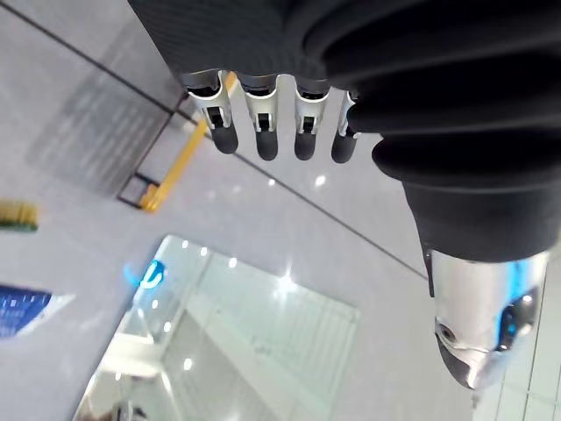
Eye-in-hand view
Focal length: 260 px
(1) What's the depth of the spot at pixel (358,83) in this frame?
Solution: 70 millimeters
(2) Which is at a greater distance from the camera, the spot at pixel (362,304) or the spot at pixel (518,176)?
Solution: the spot at pixel (362,304)
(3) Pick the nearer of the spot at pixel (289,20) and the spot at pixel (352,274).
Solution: the spot at pixel (289,20)
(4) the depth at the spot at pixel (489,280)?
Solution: 123 millimeters
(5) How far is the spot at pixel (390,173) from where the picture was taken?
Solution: 84 millimeters
